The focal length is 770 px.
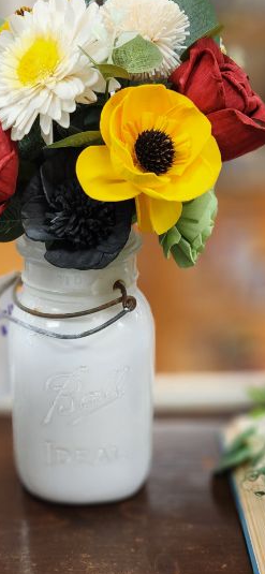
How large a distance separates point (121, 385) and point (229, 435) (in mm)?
236

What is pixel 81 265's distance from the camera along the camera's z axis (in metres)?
0.64

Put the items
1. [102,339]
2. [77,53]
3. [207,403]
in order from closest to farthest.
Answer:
[77,53] → [102,339] → [207,403]

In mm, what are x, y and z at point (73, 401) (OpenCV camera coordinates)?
(-56, 109, 718)

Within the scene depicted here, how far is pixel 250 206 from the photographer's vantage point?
3.17m

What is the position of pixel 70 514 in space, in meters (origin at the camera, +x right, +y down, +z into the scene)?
(-0.06, 0.23, 0.77)

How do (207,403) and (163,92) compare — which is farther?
(207,403)

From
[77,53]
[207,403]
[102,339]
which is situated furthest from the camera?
[207,403]

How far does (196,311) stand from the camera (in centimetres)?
244

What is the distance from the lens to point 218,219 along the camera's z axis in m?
2.76

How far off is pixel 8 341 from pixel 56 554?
0.23 m

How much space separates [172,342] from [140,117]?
5.32ft

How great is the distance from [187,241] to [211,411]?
15.8 inches

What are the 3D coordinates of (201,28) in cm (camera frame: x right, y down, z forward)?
(6, -21, 67)

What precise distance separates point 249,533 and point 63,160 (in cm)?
39

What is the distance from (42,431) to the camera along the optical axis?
73 centimetres

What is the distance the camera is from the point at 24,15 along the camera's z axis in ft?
2.08

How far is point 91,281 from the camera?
27.4 inches

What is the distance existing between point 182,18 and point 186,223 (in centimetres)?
16

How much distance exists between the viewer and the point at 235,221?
2.93 m

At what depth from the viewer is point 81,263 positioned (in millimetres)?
644
